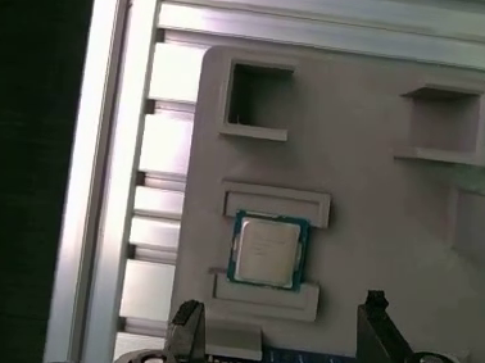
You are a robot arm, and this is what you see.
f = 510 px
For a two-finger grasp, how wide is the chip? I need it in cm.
About 3.7 centimetres
